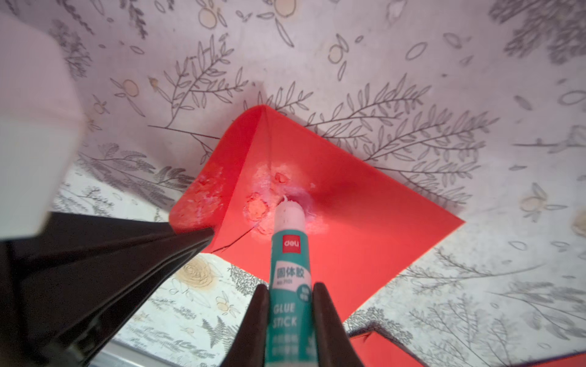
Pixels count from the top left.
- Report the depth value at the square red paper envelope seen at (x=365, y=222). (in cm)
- Approx. 12.2 centimetres.
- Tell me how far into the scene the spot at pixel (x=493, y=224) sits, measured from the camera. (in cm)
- Approx. 11.0 centimetres.
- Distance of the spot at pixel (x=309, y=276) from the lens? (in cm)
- Approx. 8.7 centimetres.
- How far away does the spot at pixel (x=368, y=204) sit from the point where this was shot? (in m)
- Approx. 0.116 metres.
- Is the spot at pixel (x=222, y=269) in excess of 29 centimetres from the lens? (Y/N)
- N.
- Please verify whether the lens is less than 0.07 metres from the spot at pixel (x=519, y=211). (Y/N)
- N.
